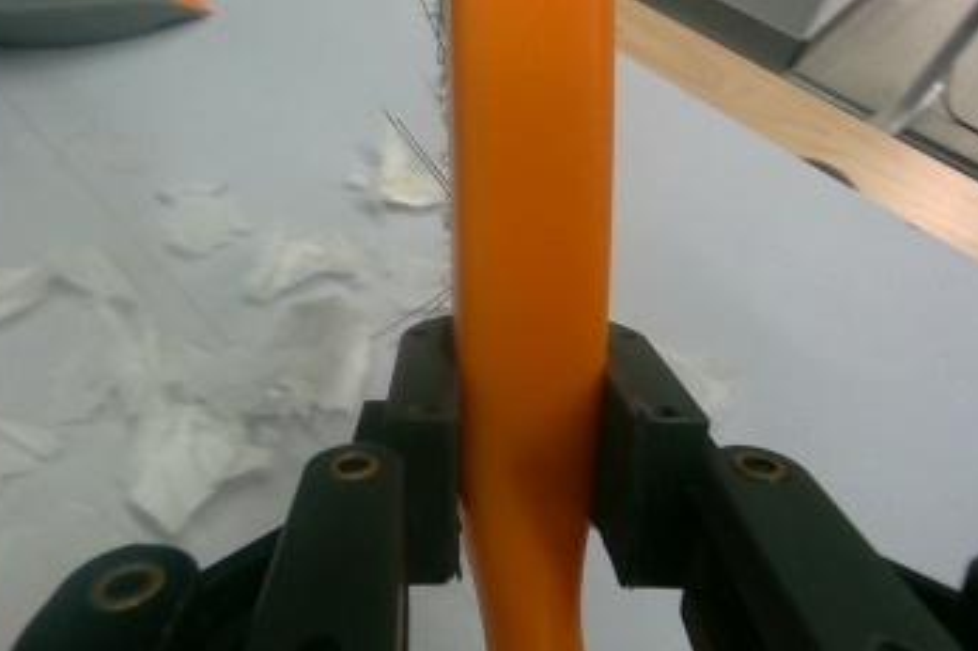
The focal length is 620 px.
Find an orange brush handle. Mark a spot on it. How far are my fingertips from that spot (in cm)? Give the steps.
Where the fingertips would meet: pixel (512, 370), depth ≈ 11.2 cm
Orange brush handle: pixel (534, 46), depth ≈ 7.6 cm
Forward = object depth − fingertip depth = 7.6 − 11.2 = -3.6 cm
Right of the fingertips ≈ 0.0 cm
Down from the fingertips ≈ -4.2 cm
Total distance = √(forward² + right² + down²) = √((-3.6)² + 0.0² + (-4.2)²) = 5.5 cm
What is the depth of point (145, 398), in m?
0.222
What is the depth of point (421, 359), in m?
0.092
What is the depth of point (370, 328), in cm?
25.5
